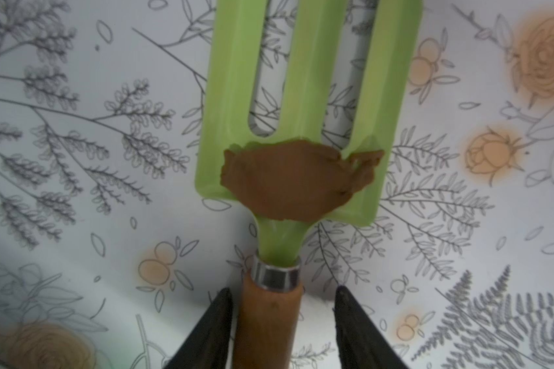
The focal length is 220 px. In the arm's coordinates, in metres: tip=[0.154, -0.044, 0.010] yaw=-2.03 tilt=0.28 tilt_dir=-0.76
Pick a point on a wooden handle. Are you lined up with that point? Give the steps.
Wooden handle: pixel (266, 326)
Spot straight below the gripper: (281, 296)
Error right in the picture: about -0.007 m
Error up in the picture: about 0.002 m
Picture right, in the arm's axes = (cos(yaw), sin(yaw)) = (cos(-2.03), sin(-2.03)) = (-0.443, -0.896)
Picture up, in the arm's axes = (-sin(yaw), cos(yaw)) = (0.896, -0.443)
Move = error right * picture right + error up * picture up = -0.007 * (-0.443, -0.896) + 0.002 * (0.896, -0.443) = (0.005, 0.005) m
New position = tip + move = (0.154, -0.044) + (0.005, 0.005) = (0.159, -0.039) m
Length of the move = sqrt(0.005^2 + 0.005^2) = 0.007 m
Lined up (within 0.02 m)? 0.007 < 0.02, so yes
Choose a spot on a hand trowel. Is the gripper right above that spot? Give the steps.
Hand trowel: pixel (306, 80)
Spot straight below the gripper: (281, 296)
Error right in the picture: about 0.008 m
Error up in the picture: about 0.082 m
Picture right, in the arm's axes = (cos(yaw), sin(yaw)) = (cos(-2.03), sin(-2.03)) = (-0.443, -0.896)
Picture up, in the arm's axes = (-sin(yaw), cos(yaw)) = (0.896, -0.443)
Move = error right * picture right + error up * picture up = 0.008 * (-0.443, -0.896) + 0.082 * (0.896, -0.443) = (0.070, -0.043) m
New position = tip + move = (0.154, -0.044) + (0.070, -0.043) = (0.224, -0.087) m
Length of the move = sqrt(0.070^2 + (-0.043)^2) = 0.082 m
Lined up (within 0.02 m)? 0.082 >= 0.02, so no
